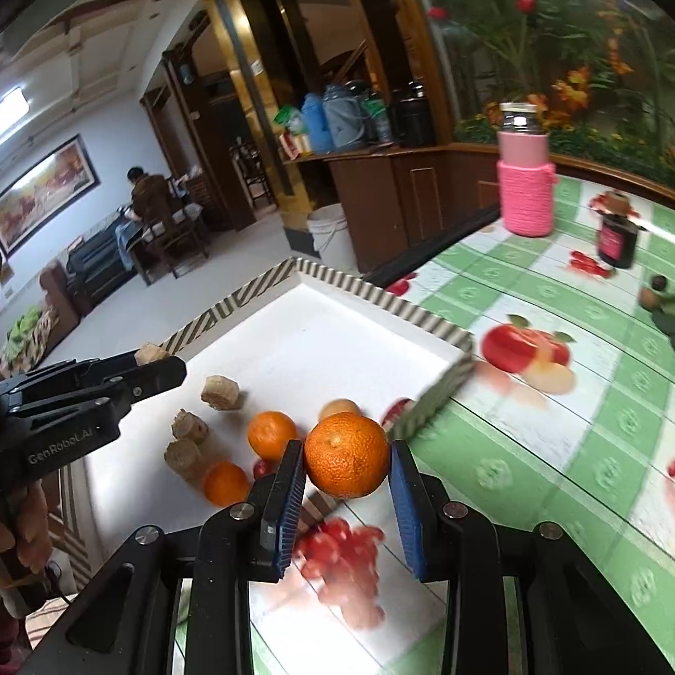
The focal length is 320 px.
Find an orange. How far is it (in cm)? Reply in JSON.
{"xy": [345, 450], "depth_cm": 10.6}
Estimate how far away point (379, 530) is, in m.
0.172
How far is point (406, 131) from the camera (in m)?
1.085
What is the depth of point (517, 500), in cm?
16.0
